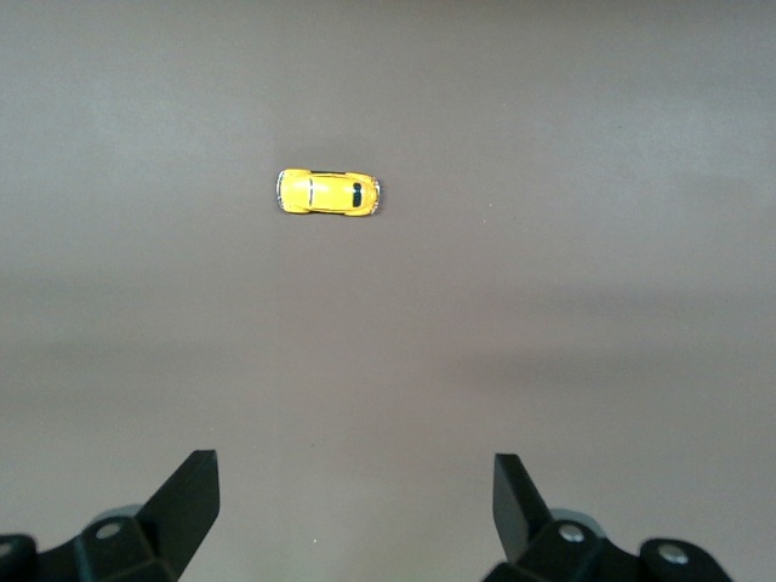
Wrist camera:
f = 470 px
Query: Report the distance the yellow beetle car lies ahead of the fingertips along the gripper's heading. A rough figure will do.
Result: 36 centimeters.
Query: How much left-right adjustment before the fingers are lined up with the yellow beetle car? A rough figure will do.
Result: 8 centimeters to the left.
